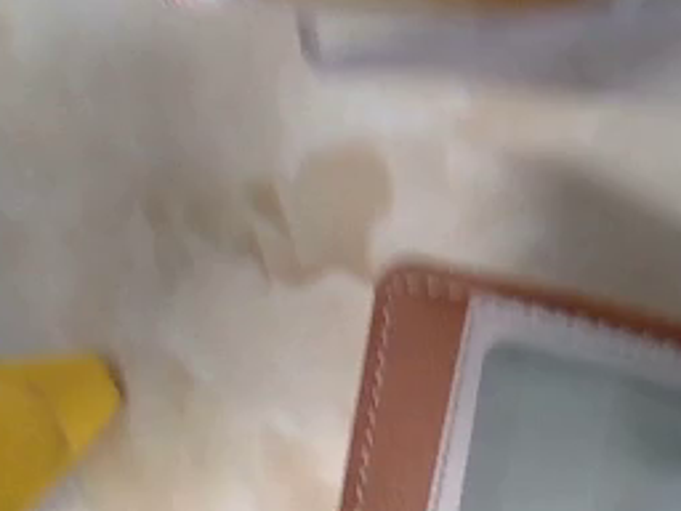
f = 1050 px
<question>Does the spot at <421, 142> lie farther from the camera than the spot at <270, 491>? Reply YES or NO.</question>
<answer>NO</answer>
<question>Of the spot at <129, 349> and the spot at <437, 105>, is the latter farther from the camera? Reply YES or NO.</question>
<answer>NO</answer>
<question>How far does the spot at <421, 142> sit from the spot at <270, 491>? Tell me briefly.</question>
<answer>Measured in 3D, the distance from the spot at <270, 491> to the spot at <421, 142> is 79 mm.</answer>
